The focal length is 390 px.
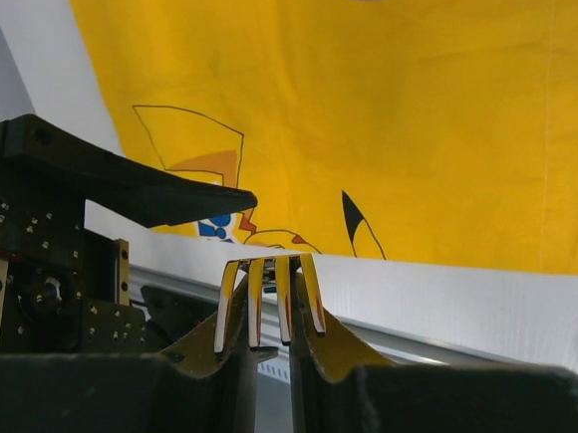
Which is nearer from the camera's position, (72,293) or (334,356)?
(334,356)

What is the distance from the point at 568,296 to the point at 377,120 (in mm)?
228

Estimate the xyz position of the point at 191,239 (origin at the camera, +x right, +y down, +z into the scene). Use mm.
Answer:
(-143, 34, 573)

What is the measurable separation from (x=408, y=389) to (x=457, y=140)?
333 millimetres

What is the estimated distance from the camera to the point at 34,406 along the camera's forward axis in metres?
0.031

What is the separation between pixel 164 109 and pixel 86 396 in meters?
0.493

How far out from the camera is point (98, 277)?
0.750ft

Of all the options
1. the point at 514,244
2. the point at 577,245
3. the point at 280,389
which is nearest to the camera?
the point at 577,245

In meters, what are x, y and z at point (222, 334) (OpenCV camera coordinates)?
(-0.015, 0.026, 0.085)

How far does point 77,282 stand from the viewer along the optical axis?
19.4cm

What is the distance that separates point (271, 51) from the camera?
1.234 feet

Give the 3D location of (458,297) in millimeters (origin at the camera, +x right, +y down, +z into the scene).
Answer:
(173, 82, 395)

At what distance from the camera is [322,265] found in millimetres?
468

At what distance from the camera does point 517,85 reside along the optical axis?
290 mm

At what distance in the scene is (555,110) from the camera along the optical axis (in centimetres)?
28.5

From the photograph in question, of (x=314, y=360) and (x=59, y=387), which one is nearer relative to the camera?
(x=59, y=387)

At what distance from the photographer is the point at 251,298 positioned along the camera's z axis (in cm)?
10.9

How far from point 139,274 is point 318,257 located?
38.7 cm

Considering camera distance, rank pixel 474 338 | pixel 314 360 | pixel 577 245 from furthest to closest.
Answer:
1. pixel 474 338
2. pixel 577 245
3. pixel 314 360

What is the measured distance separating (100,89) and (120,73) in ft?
0.176

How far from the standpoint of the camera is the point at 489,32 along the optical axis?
0.931 feet

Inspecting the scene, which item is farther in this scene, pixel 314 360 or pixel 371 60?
pixel 371 60

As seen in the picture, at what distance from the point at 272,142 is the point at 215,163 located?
0.305 ft
